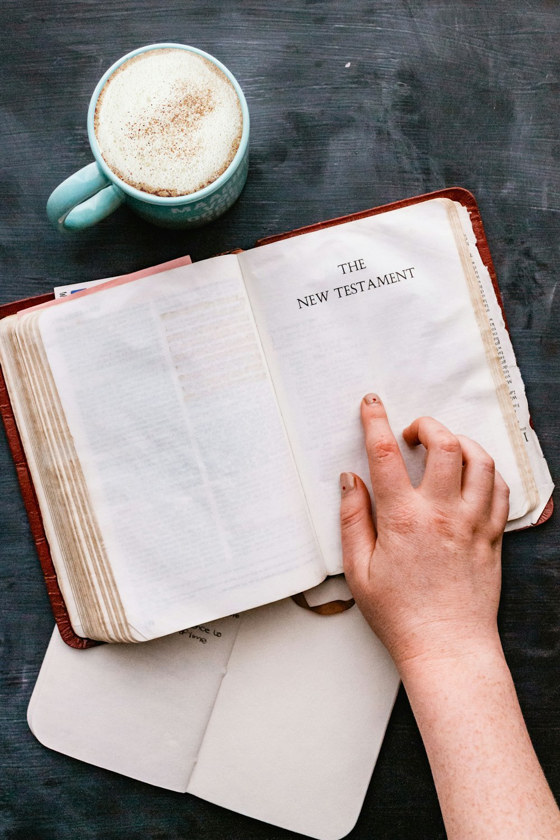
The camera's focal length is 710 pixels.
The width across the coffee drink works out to 8 centimetres.
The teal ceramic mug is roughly 12 centimetres across.
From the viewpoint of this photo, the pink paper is 45 centimetres away.
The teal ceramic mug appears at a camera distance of 40 centimetres.
